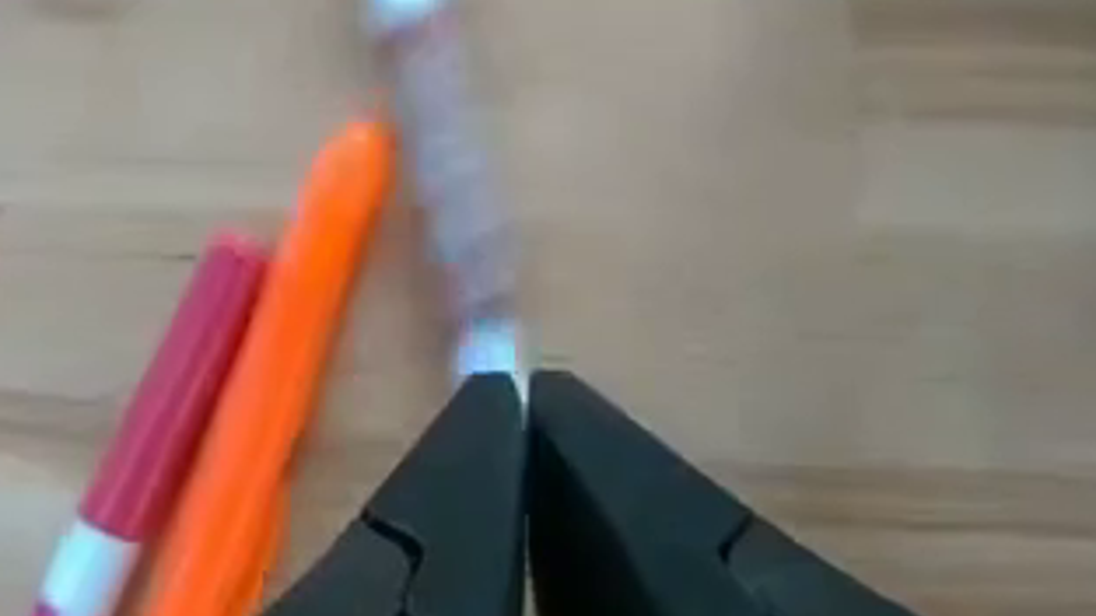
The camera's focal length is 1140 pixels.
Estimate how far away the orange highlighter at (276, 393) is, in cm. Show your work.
True size ≈ 1.3 cm
Edges: (230, 376), (312, 407)
Size in pixels = √((312 - 230)² + (407 - 376)²) = 88 px
Distance = focal length × true size / size in pixels = 1140 × 1.3 / 88 = 16.8 cm
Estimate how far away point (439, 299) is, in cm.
17.5
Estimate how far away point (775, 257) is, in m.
0.172
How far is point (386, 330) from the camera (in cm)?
17.5
